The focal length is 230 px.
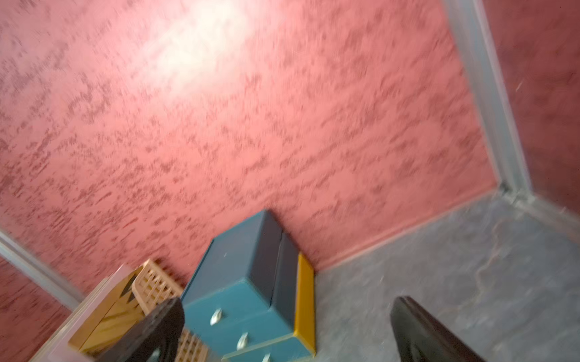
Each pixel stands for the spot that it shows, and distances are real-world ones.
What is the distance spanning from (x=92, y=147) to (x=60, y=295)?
506 millimetres

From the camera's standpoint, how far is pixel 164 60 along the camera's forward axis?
1.477 feet

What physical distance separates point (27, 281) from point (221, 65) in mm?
838

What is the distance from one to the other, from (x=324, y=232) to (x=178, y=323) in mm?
525

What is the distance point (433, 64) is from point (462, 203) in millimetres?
300

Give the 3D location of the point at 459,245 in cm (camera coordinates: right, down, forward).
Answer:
(33.7, 12.1, 45.9)

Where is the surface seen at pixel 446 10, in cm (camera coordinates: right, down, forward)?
(27.5, -27.9, 40.6)

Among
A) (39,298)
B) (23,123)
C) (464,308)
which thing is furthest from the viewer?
(39,298)

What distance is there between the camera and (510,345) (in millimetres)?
310

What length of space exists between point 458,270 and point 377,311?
0.540ft

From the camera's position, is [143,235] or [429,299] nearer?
[429,299]

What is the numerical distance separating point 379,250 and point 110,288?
652mm

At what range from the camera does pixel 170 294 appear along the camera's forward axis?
1.990ft

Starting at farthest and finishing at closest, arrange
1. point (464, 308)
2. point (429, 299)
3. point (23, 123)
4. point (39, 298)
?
point (39, 298), point (23, 123), point (429, 299), point (464, 308)

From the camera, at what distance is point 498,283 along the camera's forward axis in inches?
14.67

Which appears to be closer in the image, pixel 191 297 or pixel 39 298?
pixel 191 297

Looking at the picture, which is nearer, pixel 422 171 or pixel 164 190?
pixel 422 171

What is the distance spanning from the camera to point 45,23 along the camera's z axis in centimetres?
43.3

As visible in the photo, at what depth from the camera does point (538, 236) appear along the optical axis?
1.293ft

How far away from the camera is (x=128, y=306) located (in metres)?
0.525

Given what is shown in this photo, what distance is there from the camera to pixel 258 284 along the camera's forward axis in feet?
1.265

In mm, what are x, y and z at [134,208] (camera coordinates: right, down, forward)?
(-417, 68, 589)

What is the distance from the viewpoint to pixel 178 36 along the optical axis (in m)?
0.434
